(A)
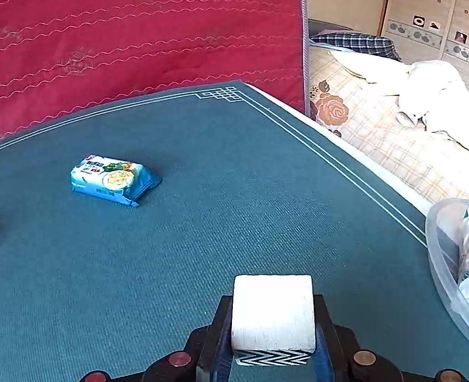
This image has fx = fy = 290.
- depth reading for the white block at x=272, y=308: 4.0 in.
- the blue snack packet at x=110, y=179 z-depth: 10.4 in.
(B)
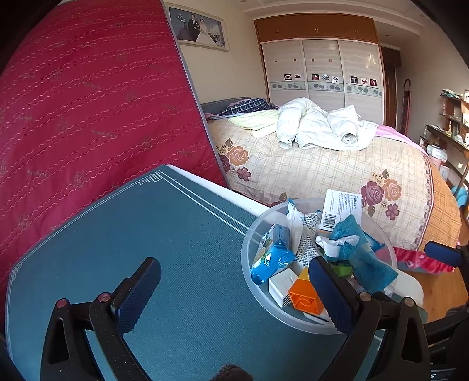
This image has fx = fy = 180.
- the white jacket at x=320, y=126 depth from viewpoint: 34.8 in.
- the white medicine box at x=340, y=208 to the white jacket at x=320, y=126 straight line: 33.7 in.
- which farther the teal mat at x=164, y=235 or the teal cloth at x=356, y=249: The teal mat.
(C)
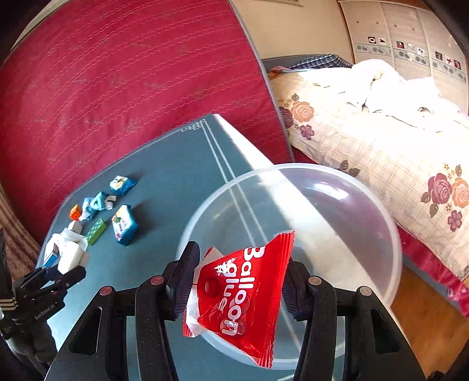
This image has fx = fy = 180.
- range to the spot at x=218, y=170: 12.7 in.
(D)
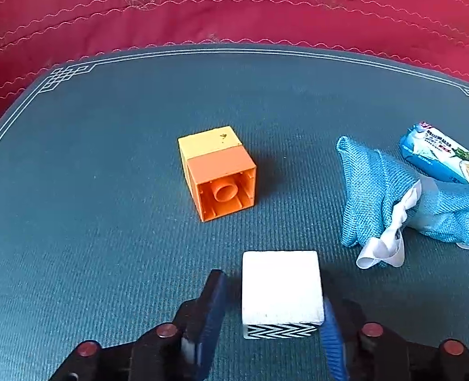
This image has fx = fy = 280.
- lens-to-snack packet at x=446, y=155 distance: 6.5 in.
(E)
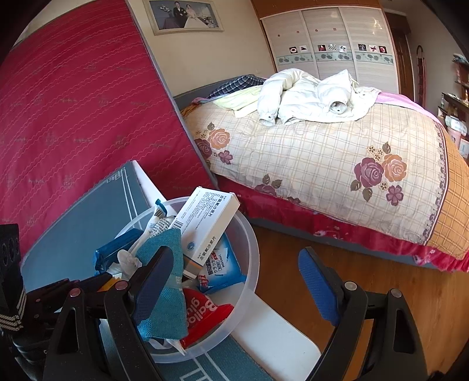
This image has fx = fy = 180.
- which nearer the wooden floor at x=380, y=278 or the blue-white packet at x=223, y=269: The blue-white packet.
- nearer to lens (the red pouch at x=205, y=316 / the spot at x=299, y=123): The red pouch at x=205, y=316.
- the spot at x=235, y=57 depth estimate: 77.5 in.
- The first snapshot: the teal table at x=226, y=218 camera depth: 10.4 in.
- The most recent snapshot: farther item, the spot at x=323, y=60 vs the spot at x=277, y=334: The spot at x=323, y=60.
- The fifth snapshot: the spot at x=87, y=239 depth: 12.4 in.
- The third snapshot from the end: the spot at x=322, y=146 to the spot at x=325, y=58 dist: 24.0 in.
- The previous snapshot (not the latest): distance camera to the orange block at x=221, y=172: 5.3 in.
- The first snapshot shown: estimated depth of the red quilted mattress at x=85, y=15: 18.0 in.
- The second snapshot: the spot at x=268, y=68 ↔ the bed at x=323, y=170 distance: 123.6 in.
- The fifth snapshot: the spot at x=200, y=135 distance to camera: 38.4 in.
